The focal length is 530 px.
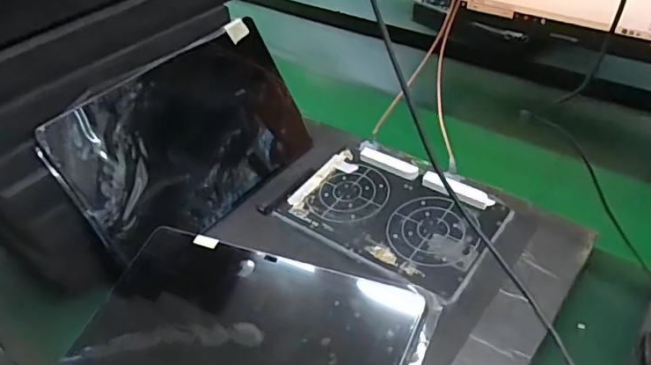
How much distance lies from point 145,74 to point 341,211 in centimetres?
23.8

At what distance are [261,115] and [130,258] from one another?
205mm

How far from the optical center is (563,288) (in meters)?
0.461

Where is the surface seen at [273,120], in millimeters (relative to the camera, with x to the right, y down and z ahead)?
(-60, -71, 609)

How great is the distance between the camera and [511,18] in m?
0.770

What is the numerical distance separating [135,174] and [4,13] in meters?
0.175

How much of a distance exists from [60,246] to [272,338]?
0.281m

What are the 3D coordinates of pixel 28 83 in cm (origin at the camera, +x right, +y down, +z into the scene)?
(-25.4, -8.4, 45.8)

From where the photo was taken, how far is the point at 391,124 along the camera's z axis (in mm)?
863

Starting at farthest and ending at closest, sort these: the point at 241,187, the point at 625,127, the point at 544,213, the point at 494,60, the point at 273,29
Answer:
the point at 273,29
the point at 494,60
the point at 625,127
the point at 241,187
the point at 544,213

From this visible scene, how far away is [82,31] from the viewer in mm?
486

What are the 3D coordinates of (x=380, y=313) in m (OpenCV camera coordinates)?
(0.034, 0.080, 0.324)

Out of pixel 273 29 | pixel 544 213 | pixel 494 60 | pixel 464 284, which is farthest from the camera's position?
pixel 273 29

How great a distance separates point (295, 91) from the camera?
128.3 centimetres

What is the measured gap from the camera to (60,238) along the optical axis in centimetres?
50.9

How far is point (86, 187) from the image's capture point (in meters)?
0.481

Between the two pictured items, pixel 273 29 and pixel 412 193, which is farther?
pixel 273 29

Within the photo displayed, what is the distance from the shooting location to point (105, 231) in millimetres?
503

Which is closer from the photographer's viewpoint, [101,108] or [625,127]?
[101,108]

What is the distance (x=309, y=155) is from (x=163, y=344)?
0.303 metres

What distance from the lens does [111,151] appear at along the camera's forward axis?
0.495m

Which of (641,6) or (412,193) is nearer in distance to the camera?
(412,193)

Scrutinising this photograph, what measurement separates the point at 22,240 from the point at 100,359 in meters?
0.196
